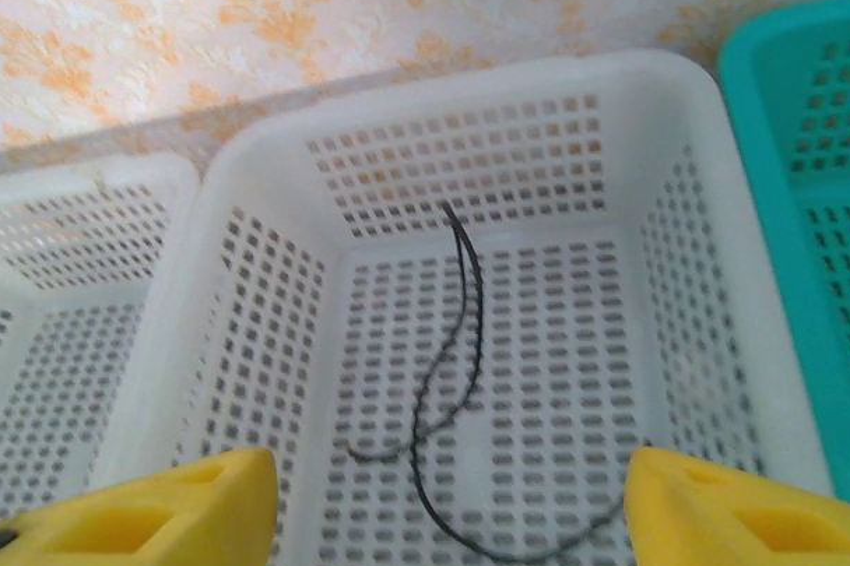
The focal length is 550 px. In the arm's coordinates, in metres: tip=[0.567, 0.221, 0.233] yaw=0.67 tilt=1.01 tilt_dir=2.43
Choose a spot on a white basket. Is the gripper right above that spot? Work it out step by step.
White basket: at (592, 173)
Where the gripper would land: (571, 544)
Offset right in the image ≈ 0.036 m
Offset up in the image ≈ 0.181 m
Image right, in the arm's axes = (cos(yaw), sin(yaw)) = (cos(0.67), sin(0.67)) = (0.784, 0.621)
Image up, in the arm's axes = (-sin(yaw), cos(yaw)) = (-0.621, 0.784)
Move = offset right * image right + offset up * image up = 0.036 * (0.784, 0.621) + 0.181 * (-0.621, 0.784) = (-0.084, 0.164) m
Goal = tip + move = (0.567, 0.221) + (-0.084, 0.164) = (0.483, 0.385) m
Length of the move = sqrt((-0.084)^2 + 0.164^2) = 0.184 m
Lined up (within 0.02 m)? 0.184 >= 0.02, so no
